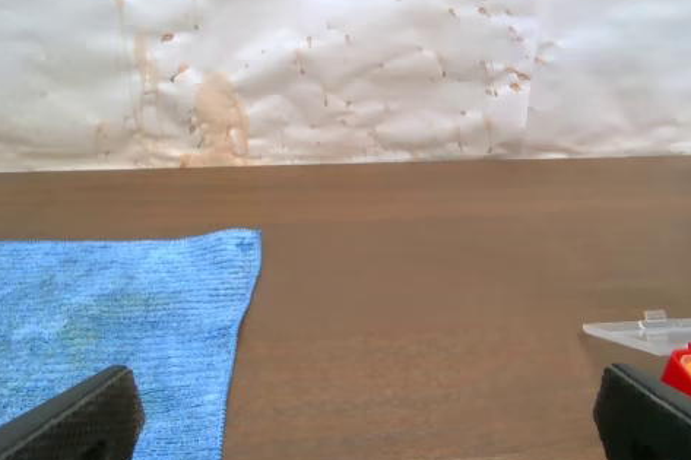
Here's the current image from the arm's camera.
The TCP must translate sideways to align with the cloth at pixel (60, 336), by 22.8 cm left.
The fingertips would come level with the cloth at pixel (60, 336) after a forward move of 18.2 cm.
